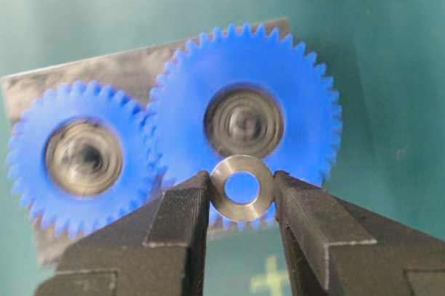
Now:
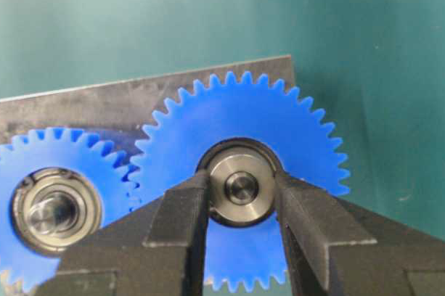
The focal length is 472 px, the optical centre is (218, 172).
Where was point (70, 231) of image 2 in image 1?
[96, 173]
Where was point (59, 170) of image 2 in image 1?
[86, 118]
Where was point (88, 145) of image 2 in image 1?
[110, 95]
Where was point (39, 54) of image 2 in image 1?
[63, 33]
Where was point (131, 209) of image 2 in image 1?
[149, 151]
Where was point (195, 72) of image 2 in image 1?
hidden
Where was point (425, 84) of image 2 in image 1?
[416, 44]
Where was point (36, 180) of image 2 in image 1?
[65, 129]
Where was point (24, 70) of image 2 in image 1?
[50, 48]
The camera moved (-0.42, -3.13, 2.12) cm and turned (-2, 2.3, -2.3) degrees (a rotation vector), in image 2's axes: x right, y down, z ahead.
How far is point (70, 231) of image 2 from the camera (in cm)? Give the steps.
In image 1: (96, 173)
Lens distortion: small
With the camera's turn undone = (96, 173) rotated by (2, -2.3, 2.3) degrees = (76, 151)
Disparity in y = 151 - 231 = -80 px
Pixels from centre = 151 - 172 = -21 px
Depth = (focal length · move down - pixels from centre · move ahead) / disparity = (472 · (-3.13) - (-21) · 2.12) / (-80) = (-1477.36 - (-44.52)) / (-80) = -1432.84 / (-80) = 17.9 cm
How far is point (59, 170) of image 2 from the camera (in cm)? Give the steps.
In image 1: (86, 118)
Lens distortion: small
With the camera's turn undone = (86, 118) rotated by (2, -2.3, 2.3) degrees = (67, 95)
Disparity in y = 95 - 170 = -75 px
Pixels from centre = 95 - 172 = -77 px
Depth = (focal length · move down - pixels from centre · move ahead) / disparity = (472 · (-3.13) - (-77) · 2.12) / (-75) = (-1477.36 - (-163.24)) / (-75) = -1314.12 / (-75) = 17.5 cm
